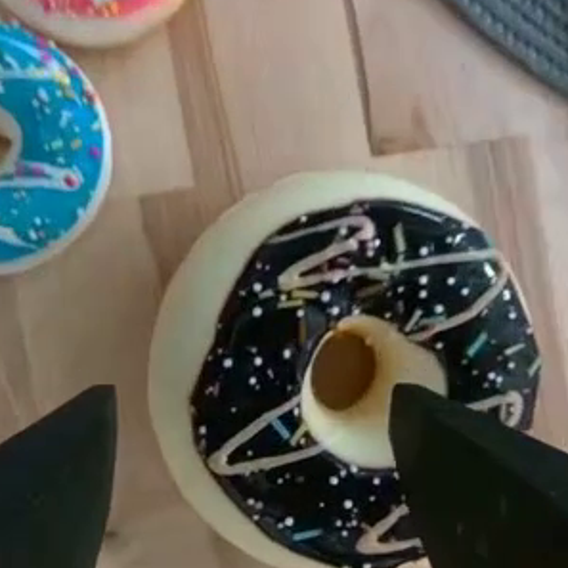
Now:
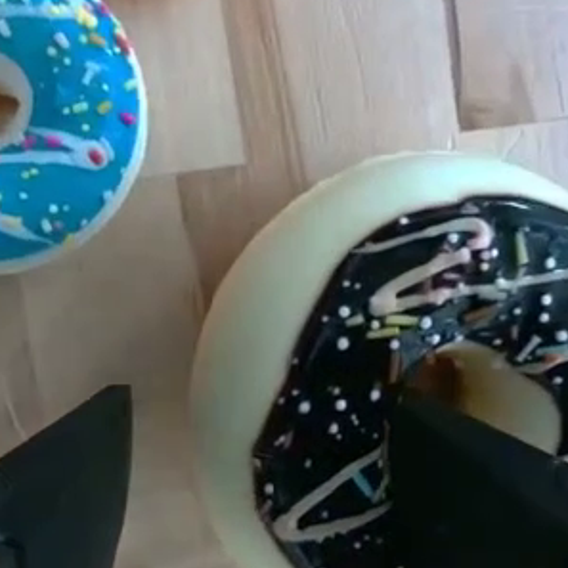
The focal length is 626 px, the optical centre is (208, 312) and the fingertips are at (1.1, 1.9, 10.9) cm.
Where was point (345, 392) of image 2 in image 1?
[260, 351]
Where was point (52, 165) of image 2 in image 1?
[37, 188]
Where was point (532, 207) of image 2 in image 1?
[409, 209]
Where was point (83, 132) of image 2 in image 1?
[59, 163]
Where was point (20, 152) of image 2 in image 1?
[12, 179]
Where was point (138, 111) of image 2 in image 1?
[103, 147]
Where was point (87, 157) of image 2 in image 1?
[63, 182]
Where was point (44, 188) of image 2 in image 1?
[31, 206]
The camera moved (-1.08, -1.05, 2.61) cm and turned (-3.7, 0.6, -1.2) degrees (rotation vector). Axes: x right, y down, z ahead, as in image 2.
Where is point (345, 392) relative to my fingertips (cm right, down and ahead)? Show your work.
Same point in image 1: (260, 351)
Lens distortion: small
With the camera's turn undone = (260, 351) rotated by (3.7, -0.6, 1.2) degrees = (253, 312)
Disparity in x = 253 − 345 = -92 px
Pixels from centre = 253 − 208 = 45 px
Depth = (focal length × move right − pixels from centre × move ahead) ÷ disparity = (626 × (-1.08) − 45 × 2.61) ÷ (-92) = (-676.08 − 117.45) ÷ (-92) = -793.53 ÷ (-92) = 8.6 cm
Right of the camera = (x − centre x) × depth ÷ focal length = (345 − 208) × 8.6 ÷ 626 = 1.9 cm
Down from the camera = (y − centre y) × depth ÷ focal length = (392 − 312) × 8.6 ÷ 626 = 1.1 cm
Offset = (right, down, depth) − fingertips = (1.9, 1.1, 8.6) − (1.1, 1.9, 10.9) = (0.8, -0.8, -2.3) cm
Between the fingers? maybe
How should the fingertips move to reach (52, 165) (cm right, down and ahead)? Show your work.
Same point in image 1: (37, 188)
Lens distortion: small
With the camera's turn undone = (37, 188) rotated by (3.7, -0.6, 1.2) degrees = (30, 141)
Disparity in y = 141 − 165 = -24 px
Pixels from centre = 141 − 312 = -171 px
Depth = (focal length × move down − pixels from centre × move ahead) ÷ disparity = (626 × (-1.05) − (-171) × 2.61) ÷ (-24) = (-657.3 − (-446.31)) ÷ (-24) = -210.99 ÷ (-24) = 8.8 cm
Right of the camera = (x − centre x) × depth ÷ focal length = (52 − 208) × 8.8 ÷ 626 = -2.2 cm
Down from the camera = (y − centre y) × depth ÷ focal length = (165 − 312) × 8.8 ÷ 626 = -2.1 cm
Offset = (right, down, depth) − fingertips = (-2.2, -2.1, 8.8) − (1.1, 1.9, 10.9) = (-3.3, -4.0, -2.1) cm
Between the fingers? no
